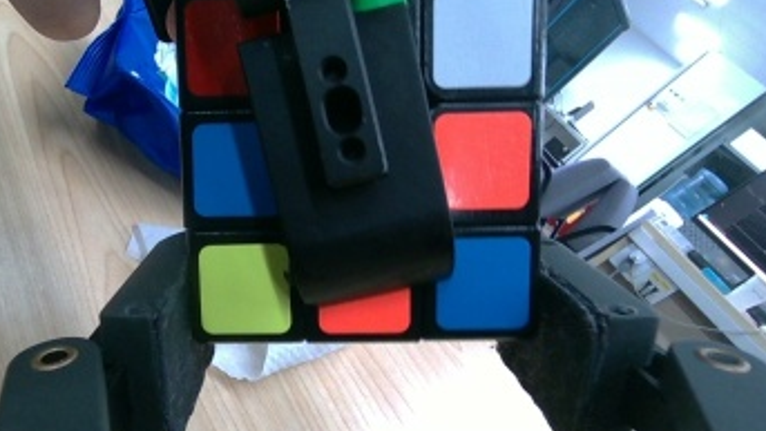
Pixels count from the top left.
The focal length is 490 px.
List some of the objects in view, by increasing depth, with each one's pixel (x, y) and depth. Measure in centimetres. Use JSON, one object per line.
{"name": "white tissue", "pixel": [251, 362], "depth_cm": 20.3}
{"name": "black office chair", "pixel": [588, 202], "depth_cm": 339.6}

